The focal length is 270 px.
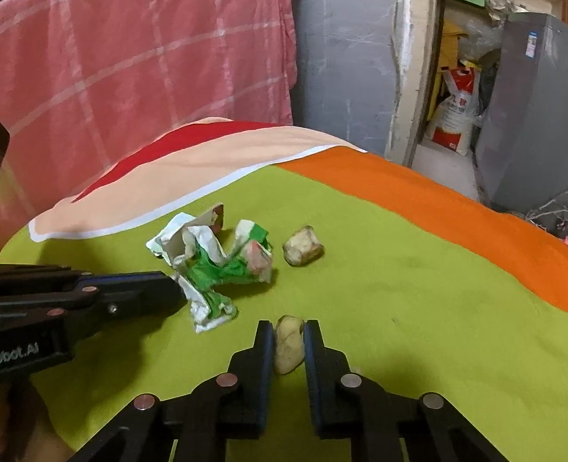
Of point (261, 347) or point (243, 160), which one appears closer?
point (261, 347)

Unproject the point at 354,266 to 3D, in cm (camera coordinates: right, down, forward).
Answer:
(3.7, 1.8, 13.8)

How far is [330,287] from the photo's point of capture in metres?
0.132

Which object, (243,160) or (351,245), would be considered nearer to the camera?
(351,245)

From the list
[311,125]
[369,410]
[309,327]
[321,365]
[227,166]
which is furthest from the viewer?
[311,125]

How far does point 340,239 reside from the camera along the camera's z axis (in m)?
0.150

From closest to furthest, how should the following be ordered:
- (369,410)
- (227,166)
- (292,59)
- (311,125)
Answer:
1. (369,410)
2. (227,166)
3. (292,59)
4. (311,125)

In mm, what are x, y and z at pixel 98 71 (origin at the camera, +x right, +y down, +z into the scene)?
(-185, -167, 187)

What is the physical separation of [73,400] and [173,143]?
233 mm

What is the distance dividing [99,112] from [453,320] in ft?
1.118

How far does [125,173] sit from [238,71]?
0.828ft

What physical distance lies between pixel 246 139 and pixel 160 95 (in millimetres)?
143

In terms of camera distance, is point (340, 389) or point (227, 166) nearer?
point (340, 389)

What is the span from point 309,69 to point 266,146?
0.423 meters

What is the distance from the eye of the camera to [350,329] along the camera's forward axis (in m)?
0.116

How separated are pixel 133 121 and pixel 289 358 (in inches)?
11.48

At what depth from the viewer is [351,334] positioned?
0.114 meters

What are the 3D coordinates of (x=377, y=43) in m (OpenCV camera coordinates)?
(0.179, -0.373, 0.410)

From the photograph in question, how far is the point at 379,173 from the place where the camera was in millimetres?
190

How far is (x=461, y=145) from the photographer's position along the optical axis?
1152mm

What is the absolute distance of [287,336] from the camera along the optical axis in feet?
0.368

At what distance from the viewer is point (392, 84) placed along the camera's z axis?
17.93 inches

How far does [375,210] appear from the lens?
16.1 cm
